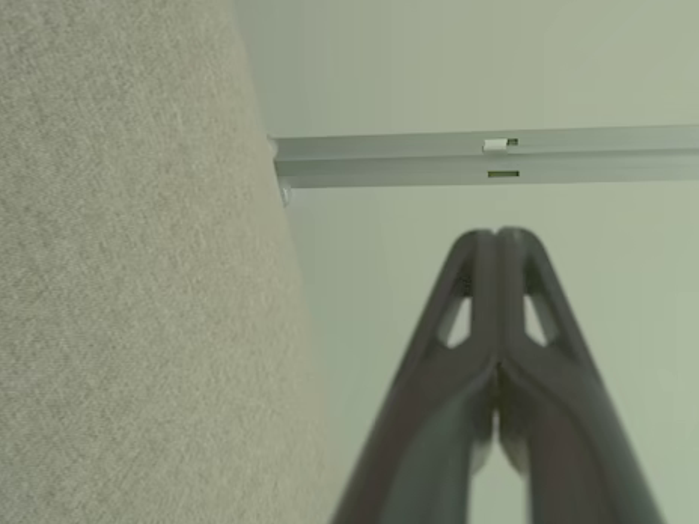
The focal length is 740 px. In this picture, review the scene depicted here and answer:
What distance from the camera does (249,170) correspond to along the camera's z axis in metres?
0.398

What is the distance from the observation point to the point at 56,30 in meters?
0.236

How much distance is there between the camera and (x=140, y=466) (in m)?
0.278

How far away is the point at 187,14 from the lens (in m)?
0.332

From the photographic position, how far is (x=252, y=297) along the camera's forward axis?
0.392 meters

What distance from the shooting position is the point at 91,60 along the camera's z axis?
0.836ft

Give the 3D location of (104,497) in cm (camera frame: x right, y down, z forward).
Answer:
(-7.7, 7.5, 25.7)

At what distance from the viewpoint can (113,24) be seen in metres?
0.269

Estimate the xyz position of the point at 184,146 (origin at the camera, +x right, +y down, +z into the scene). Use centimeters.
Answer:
(-6.8, -4.9, 32.1)

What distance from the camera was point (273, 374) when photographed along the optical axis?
414 millimetres

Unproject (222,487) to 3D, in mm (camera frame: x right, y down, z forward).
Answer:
(-54, 98, 344)

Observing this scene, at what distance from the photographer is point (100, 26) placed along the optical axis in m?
0.259
